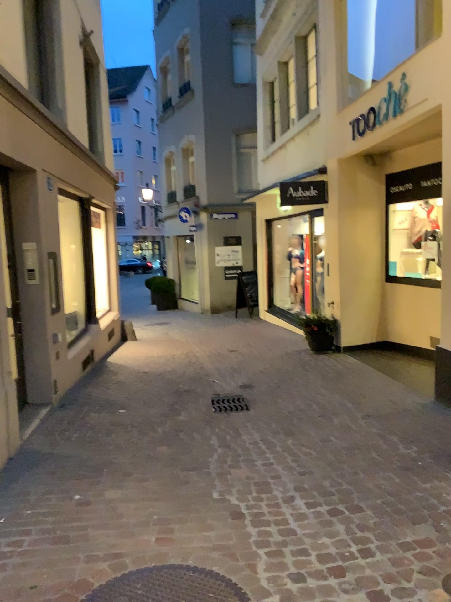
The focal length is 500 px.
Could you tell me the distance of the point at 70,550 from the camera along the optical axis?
242cm

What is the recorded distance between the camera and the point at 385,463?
336 cm

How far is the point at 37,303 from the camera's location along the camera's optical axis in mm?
4188

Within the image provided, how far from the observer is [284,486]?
3.09 m

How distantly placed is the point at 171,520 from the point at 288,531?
2.08ft

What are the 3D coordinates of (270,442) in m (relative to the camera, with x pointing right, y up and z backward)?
(0.35, -1.15, -3.88)

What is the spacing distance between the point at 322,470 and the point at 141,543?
4.41 ft

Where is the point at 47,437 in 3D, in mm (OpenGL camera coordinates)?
(-1425, -1147, -4004)

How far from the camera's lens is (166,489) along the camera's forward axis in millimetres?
3080

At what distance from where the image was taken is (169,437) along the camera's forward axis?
4020 mm

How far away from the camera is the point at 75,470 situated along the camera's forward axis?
133 inches

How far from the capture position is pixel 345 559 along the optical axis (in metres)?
2.30

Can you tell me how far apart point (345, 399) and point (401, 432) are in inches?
35.0

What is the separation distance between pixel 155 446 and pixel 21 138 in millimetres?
2879

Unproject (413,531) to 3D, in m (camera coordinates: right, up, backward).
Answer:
(0.95, -1.19, -2.51)

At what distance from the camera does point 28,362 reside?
4141 mm
